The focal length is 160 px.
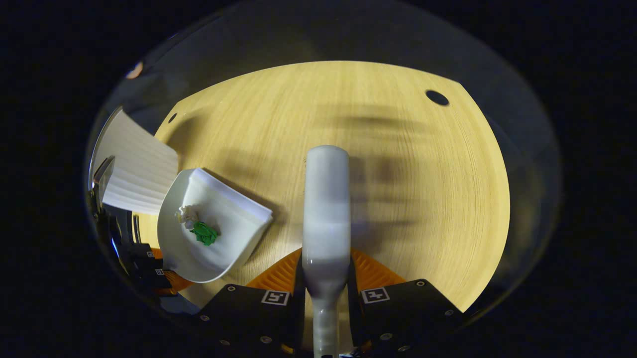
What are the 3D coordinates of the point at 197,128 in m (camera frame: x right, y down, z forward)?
(-0.259, -0.133, 0.246)

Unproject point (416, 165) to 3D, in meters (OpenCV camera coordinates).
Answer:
(0.116, -0.024, 0.163)

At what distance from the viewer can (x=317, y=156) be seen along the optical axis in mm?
126

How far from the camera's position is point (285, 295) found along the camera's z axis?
0.062m

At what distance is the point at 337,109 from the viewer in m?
0.202

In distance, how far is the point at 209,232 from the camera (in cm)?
17.2

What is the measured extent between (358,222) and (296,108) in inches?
7.79

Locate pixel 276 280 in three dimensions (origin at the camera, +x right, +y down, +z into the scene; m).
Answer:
(-0.028, 0.072, 0.083)

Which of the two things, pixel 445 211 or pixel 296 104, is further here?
pixel 296 104

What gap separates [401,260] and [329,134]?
0.619 ft

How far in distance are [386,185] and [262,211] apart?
5.77 inches

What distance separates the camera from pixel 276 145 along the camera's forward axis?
198mm

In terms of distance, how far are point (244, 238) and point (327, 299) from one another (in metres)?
0.130

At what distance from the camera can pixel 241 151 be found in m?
0.205

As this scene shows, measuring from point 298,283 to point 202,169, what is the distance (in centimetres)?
23.9

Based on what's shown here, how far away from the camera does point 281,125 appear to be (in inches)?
8.17

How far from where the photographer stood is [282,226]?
16.7 centimetres

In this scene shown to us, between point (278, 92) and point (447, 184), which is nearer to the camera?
point (447, 184)

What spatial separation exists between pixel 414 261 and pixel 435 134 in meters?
0.187

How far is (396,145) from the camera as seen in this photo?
0.174 meters
